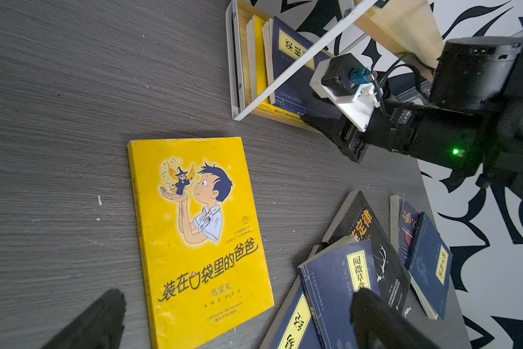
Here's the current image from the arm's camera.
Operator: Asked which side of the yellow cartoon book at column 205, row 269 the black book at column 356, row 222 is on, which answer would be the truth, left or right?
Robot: right
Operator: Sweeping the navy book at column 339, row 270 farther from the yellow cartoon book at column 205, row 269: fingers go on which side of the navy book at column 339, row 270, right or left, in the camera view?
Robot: left
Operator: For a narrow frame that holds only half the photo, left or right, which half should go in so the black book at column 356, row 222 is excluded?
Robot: left
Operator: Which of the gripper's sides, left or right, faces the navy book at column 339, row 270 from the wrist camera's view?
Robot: right
